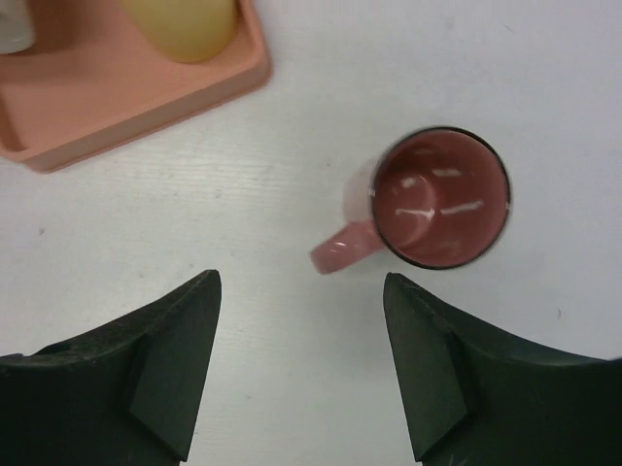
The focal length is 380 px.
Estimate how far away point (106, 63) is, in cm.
31.3
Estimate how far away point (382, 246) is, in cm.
23.3
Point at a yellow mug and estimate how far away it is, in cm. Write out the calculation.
Location: (190, 31)
Endpoints: (141, 31), (235, 31)
Size in the image = 235 - 141 = 94 px
True size ≈ 7.4 cm
Depth = focal length · true size / size in the image = 380 · 7.4 / 94 = 29.9 cm
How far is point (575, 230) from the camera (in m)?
0.353
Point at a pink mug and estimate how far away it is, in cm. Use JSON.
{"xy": [437, 199], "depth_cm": 32.8}
